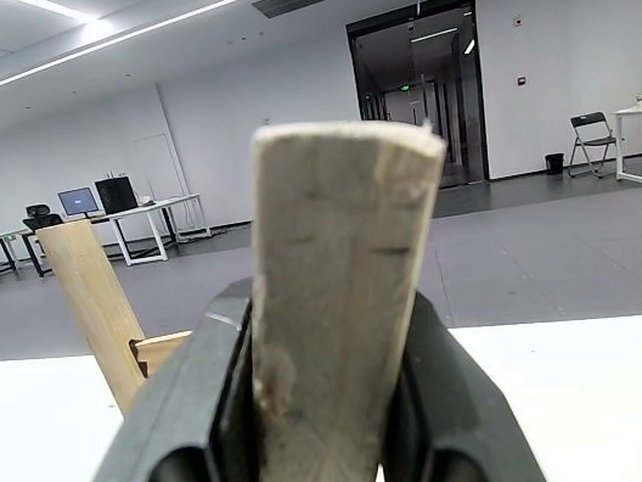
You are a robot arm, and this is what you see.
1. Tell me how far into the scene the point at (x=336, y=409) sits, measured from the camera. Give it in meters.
around 0.061 meters
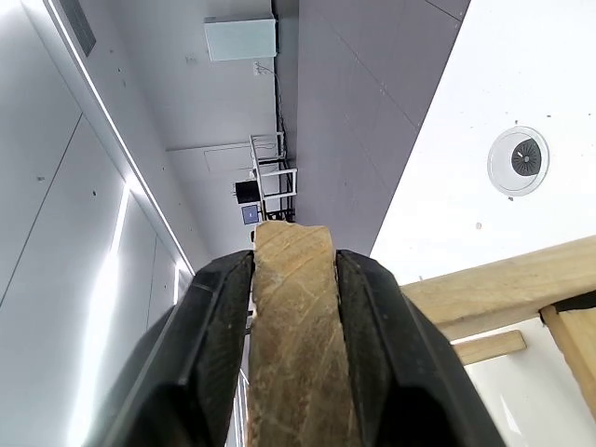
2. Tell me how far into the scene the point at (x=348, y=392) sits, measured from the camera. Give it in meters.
around 0.073 meters
